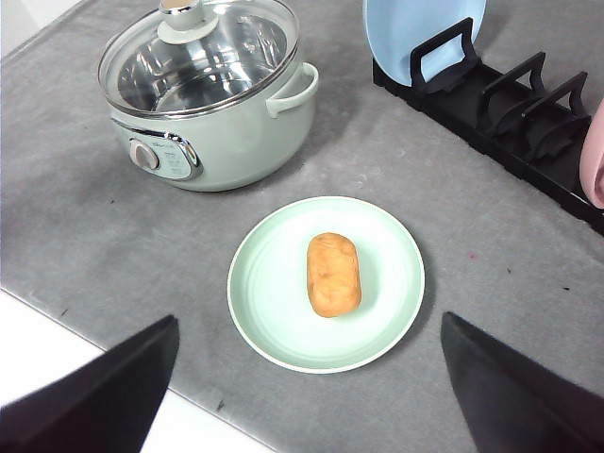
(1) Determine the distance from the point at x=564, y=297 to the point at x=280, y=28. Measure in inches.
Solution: About 17.0 in, straight-line.
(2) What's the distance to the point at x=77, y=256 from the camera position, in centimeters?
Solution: Depth: 52.0 cm.
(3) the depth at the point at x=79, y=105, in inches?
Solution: It's about 27.6 in away.
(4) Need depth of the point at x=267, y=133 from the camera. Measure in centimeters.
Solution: Somewhere near 47.9 cm.
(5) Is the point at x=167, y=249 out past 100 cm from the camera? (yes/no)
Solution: no
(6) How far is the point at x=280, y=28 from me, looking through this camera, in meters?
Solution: It's 0.524 m away.
